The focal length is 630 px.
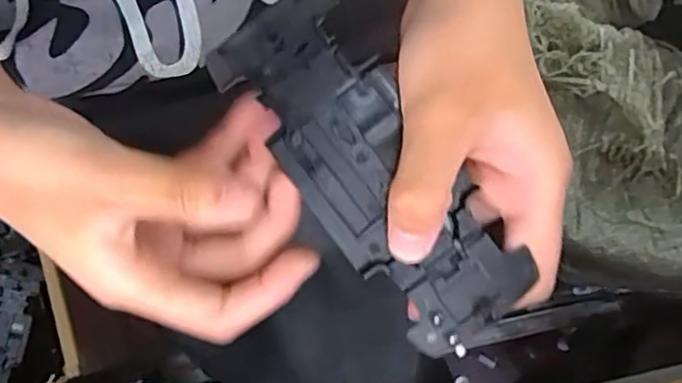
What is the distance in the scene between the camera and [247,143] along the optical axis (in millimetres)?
244

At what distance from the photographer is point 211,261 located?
23.6 centimetres

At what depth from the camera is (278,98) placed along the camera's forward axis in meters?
0.214

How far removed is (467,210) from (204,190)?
0.084m

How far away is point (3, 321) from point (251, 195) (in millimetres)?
604

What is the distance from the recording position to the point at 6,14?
11.81 inches

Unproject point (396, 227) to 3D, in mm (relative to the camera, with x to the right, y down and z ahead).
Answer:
(17, 11, 196)

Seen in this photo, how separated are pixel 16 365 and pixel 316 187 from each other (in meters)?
0.598

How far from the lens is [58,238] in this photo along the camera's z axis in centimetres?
20.7

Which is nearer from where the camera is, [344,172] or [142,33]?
[344,172]

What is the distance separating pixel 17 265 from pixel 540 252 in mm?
632

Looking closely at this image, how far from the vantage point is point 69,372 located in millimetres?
566

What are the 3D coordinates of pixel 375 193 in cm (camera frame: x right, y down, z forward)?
(1.2, 0.1, 21.1)

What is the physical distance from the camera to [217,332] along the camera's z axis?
222 mm

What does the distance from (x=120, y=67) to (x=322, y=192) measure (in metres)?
0.183

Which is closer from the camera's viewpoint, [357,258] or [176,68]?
[357,258]

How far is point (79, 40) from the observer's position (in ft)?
1.078

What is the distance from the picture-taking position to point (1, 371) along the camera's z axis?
0.661m

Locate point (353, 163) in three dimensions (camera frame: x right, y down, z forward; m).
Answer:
(0.004, -0.009, 0.213)

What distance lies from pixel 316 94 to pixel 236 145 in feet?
0.155

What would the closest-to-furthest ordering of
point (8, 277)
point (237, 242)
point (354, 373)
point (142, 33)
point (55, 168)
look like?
point (55, 168) → point (237, 242) → point (142, 33) → point (354, 373) → point (8, 277)

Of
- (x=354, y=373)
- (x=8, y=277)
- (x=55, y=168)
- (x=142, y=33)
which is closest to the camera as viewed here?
(x=55, y=168)
